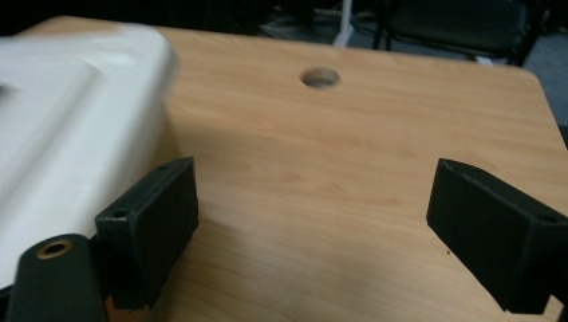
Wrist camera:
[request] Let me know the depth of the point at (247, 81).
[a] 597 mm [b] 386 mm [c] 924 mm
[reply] [b] 386 mm
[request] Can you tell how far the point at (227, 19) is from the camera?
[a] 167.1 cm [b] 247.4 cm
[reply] [a] 167.1 cm
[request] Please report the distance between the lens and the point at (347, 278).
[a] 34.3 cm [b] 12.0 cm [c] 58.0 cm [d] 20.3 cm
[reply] [d] 20.3 cm
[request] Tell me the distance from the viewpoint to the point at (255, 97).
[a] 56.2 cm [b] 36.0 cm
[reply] [b] 36.0 cm
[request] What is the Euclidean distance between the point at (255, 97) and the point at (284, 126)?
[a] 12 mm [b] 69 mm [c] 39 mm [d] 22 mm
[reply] [b] 69 mm
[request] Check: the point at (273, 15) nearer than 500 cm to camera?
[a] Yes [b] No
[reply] [a] Yes
